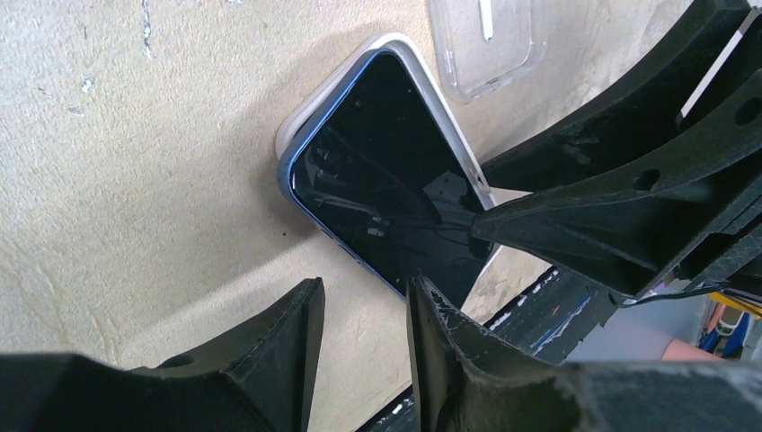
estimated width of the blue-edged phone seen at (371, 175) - 6.8 cm.
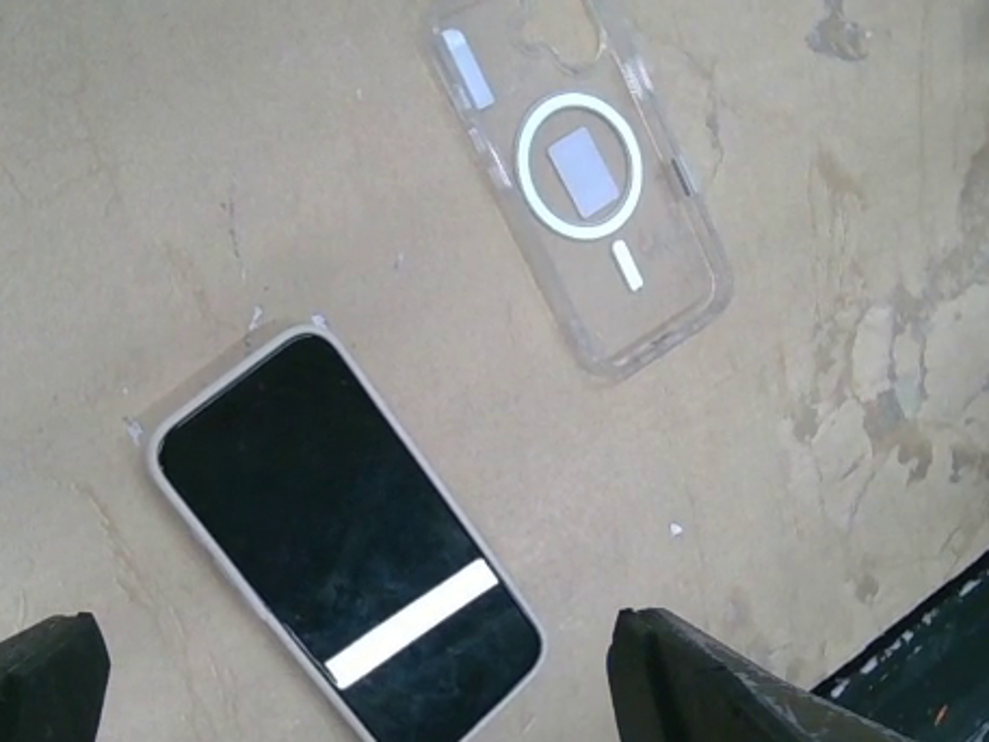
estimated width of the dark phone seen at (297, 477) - 7.0 cm.
